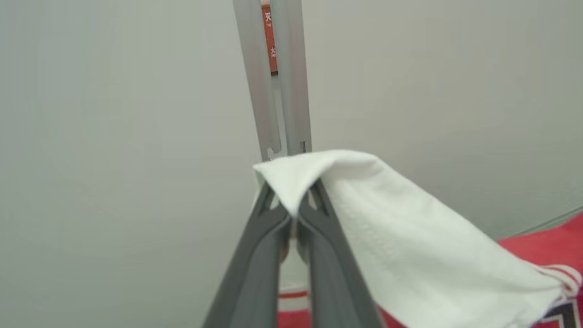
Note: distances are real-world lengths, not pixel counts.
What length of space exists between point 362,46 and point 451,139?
0.251m

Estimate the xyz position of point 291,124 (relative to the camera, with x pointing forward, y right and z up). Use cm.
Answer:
(43.8, -0.1, 5.8)

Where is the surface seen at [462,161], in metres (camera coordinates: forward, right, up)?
(0.574, 0.315, 0.005)

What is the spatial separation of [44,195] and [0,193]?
4.8cm

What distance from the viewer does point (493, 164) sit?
60.5 centimetres

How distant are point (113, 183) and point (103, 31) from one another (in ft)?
0.630

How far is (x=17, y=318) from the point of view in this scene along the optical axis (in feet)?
1.494

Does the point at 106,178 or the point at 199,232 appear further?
the point at 199,232

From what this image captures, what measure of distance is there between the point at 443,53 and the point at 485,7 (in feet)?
0.279

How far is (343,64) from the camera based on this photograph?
416 millimetres

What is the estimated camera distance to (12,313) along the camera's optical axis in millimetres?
447

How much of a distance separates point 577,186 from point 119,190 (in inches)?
38.30

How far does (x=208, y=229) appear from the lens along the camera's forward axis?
48.1 cm

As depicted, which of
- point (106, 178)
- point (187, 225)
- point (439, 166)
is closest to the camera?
point (106, 178)

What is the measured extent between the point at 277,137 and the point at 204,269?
10.25 inches

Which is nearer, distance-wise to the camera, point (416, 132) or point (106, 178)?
point (106, 178)

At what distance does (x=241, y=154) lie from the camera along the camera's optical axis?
1.438ft

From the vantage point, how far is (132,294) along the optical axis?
49.8 cm

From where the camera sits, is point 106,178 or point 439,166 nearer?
point 106,178

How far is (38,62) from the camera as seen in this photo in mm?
313

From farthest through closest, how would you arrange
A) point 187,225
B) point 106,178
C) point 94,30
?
1. point 187,225
2. point 106,178
3. point 94,30

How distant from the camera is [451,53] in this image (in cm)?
45.7

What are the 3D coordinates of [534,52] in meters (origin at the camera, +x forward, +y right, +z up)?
(0.503, 0.404, 0.186)
